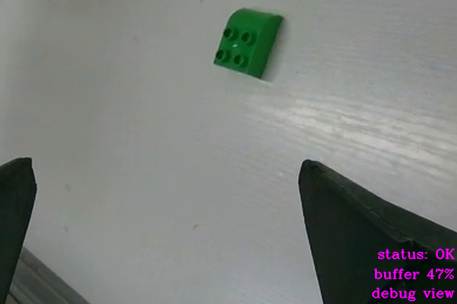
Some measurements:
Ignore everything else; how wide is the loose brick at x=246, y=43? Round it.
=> 0.04 m
